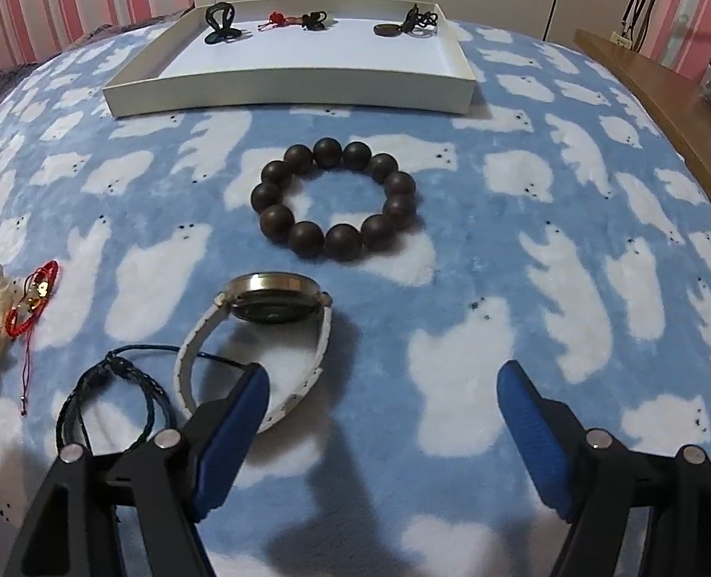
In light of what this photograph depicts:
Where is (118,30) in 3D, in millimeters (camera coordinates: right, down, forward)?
(-1027, -1045, 998)

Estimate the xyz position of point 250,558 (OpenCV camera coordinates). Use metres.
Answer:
(-0.046, 0.113, 0.117)

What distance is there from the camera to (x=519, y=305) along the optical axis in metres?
0.18

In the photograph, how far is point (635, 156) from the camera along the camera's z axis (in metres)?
0.26

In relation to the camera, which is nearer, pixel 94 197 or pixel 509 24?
pixel 94 197

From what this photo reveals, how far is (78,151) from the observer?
24.5 centimetres

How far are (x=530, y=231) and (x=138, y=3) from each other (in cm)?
221.6

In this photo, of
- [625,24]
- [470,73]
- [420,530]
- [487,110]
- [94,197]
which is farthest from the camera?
[625,24]

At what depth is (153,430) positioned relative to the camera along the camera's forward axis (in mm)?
141

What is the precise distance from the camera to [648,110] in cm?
35.3

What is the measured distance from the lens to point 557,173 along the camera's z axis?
235mm

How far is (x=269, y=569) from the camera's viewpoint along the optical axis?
115 mm

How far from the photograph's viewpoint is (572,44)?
0.89 m

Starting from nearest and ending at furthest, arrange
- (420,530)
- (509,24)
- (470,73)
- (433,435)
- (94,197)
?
(420,530), (433,435), (94,197), (470,73), (509,24)

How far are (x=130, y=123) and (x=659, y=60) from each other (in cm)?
151.8

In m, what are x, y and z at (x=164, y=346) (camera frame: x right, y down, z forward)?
(-0.094, 0.030, 0.161)

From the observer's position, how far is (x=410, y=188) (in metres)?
0.21

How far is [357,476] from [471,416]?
5.7 cm

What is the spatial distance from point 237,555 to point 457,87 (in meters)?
0.32

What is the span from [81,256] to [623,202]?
1.295 ft

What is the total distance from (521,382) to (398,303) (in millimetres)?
90

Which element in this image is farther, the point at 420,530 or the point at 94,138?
the point at 94,138

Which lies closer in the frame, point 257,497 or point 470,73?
point 257,497
